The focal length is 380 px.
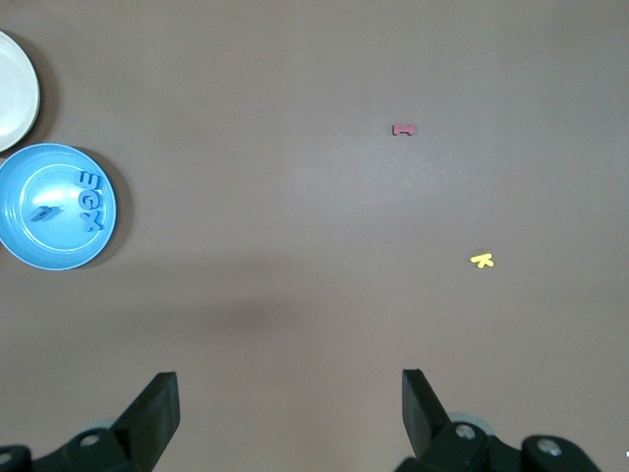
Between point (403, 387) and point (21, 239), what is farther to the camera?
point (21, 239)

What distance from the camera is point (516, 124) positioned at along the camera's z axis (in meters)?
0.600

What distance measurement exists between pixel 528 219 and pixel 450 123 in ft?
0.660

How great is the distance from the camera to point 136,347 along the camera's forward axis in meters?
0.636

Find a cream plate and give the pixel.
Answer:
(11,88)

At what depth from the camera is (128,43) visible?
59.2 cm

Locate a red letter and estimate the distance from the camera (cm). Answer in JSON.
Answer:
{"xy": [403, 130], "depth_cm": 60.1}

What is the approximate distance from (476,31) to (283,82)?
0.310 m

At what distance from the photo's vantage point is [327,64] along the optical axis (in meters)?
0.593

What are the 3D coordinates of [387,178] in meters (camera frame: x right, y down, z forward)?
(0.113, -0.095, 0.609)

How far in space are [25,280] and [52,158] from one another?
0.210 metres

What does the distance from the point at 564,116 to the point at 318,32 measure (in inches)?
16.15

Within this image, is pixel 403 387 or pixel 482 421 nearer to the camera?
pixel 403 387

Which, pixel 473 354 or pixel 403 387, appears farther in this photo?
pixel 473 354

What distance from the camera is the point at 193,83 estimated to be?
59.7 centimetres

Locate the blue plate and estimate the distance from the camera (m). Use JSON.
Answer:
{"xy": [48, 246], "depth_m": 0.611}

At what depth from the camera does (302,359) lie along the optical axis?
2.086 ft

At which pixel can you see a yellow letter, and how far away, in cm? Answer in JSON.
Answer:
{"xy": [483, 261], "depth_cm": 61.8}

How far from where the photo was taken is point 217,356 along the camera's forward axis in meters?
0.637

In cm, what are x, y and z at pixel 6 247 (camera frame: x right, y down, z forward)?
(-48.9, 1.5, 59.3)

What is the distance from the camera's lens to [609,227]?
0.614 meters
